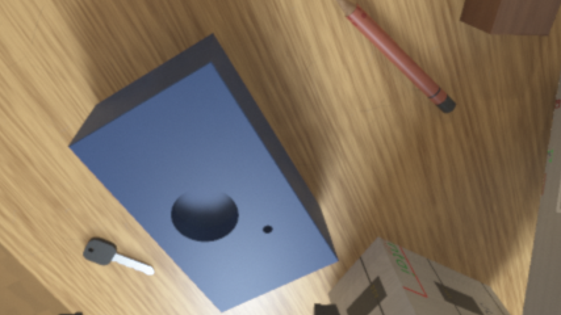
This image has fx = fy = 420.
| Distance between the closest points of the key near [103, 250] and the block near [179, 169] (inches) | 1.7 |
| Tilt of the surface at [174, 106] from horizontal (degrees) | 0 |
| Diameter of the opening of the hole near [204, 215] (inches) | 1.3 |
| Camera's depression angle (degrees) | 60 |
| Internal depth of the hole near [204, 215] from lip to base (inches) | 0.5 |
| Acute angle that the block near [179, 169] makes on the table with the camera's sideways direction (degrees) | 62 |
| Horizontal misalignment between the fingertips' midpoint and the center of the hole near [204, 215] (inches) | 0.9 |
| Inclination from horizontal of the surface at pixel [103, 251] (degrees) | 1 |
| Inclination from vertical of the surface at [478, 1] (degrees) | 0 |
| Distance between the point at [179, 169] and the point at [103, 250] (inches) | 4.5 |
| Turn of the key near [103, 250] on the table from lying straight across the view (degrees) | 34 |
